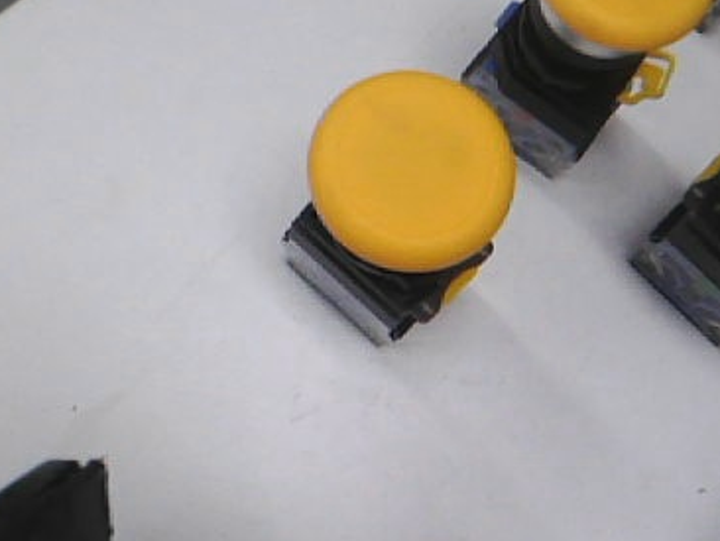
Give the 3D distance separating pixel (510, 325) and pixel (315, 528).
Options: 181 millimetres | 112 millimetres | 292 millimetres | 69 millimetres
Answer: 69 millimetres
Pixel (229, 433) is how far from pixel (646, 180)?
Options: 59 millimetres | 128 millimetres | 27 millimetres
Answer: 128 millimetres
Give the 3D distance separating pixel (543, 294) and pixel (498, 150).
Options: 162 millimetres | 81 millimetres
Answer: 81 millimetres
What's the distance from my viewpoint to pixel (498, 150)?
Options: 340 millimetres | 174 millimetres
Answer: 174 millimetres
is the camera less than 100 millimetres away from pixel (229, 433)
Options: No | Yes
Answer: No
